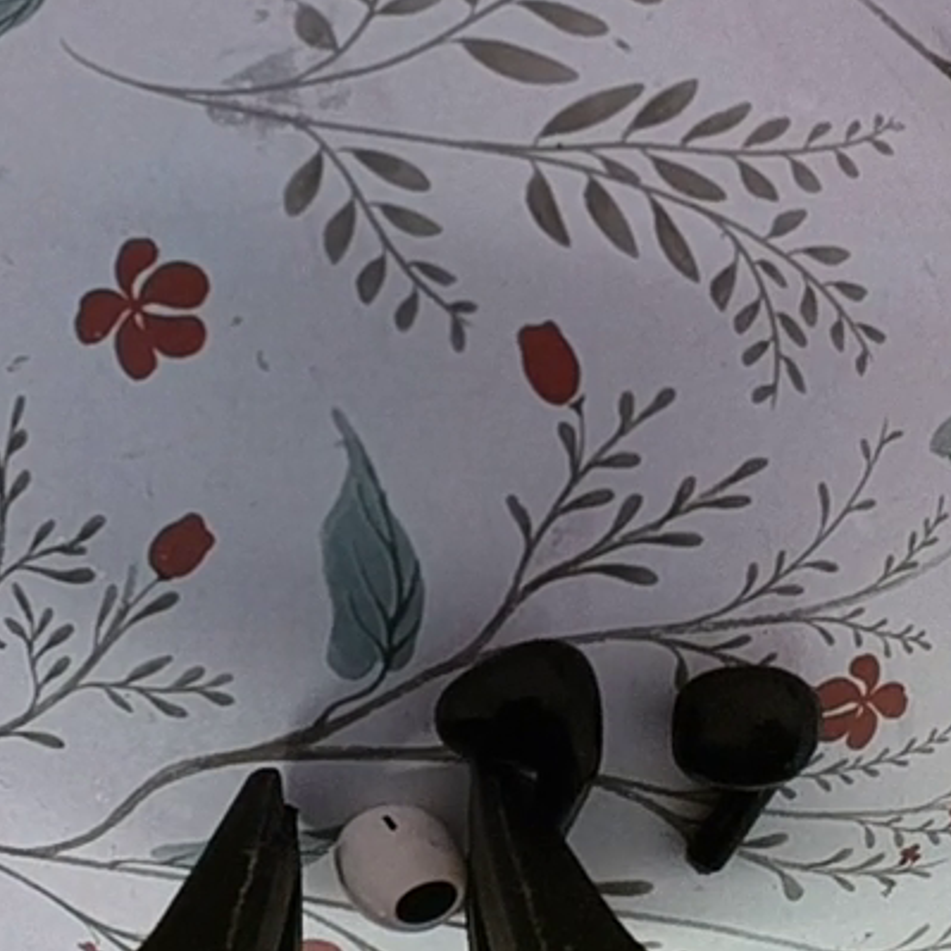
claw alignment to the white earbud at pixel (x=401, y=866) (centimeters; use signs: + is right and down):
(0.2, 0.4)
